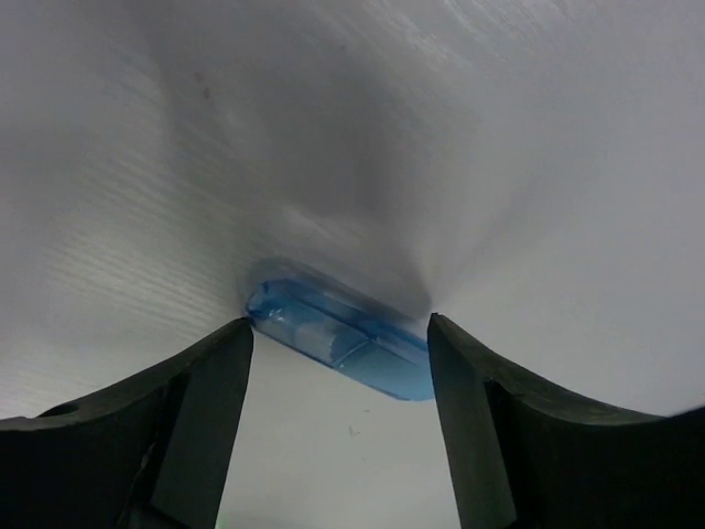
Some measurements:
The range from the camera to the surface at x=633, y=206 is 0.134 m.
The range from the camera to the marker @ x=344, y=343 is 0.151 m.
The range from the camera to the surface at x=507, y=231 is 0.137 m.
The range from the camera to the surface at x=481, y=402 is 0.086 m.
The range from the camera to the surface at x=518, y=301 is 0.165 m.
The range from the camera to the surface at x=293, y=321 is 0.143 m.
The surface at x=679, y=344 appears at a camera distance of 0.198 m.
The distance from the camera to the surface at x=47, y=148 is 0.104 m.
